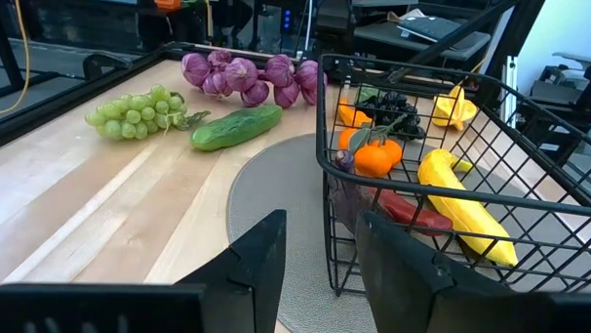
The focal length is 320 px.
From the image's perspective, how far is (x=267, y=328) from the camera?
74mm

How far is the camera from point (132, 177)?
1.187ft

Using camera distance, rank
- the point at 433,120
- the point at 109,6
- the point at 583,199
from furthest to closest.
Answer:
1. the point at 109,6
2. the point at 433,120
3. the point at 583,199

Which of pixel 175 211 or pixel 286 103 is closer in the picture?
pixel 175 211

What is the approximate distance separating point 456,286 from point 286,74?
49.2cm

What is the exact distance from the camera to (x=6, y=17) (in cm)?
315.3

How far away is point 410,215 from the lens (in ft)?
0.999

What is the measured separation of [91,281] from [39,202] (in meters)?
0.126

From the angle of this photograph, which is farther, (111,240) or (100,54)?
(100,54)

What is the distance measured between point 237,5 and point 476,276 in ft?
9.333

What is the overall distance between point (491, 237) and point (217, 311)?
24.9cm

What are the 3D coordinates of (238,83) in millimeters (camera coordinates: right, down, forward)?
(-92, -133, 508)

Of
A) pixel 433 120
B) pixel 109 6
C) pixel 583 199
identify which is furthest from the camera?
pixel 109 6

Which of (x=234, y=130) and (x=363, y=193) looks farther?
(x=234, y=130)

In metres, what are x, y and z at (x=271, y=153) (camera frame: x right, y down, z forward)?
(-0.035, -0.018, 0.459)

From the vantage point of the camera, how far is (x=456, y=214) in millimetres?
317

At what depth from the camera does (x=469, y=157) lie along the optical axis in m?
0.501

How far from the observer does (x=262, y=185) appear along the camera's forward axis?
385 mm

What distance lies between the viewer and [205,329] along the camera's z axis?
0.036 metres

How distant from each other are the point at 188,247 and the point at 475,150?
48.1 cm

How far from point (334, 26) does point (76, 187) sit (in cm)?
52.4

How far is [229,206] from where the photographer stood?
340 mm

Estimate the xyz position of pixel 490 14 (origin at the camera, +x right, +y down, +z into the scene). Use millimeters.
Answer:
(435, -341, 702)
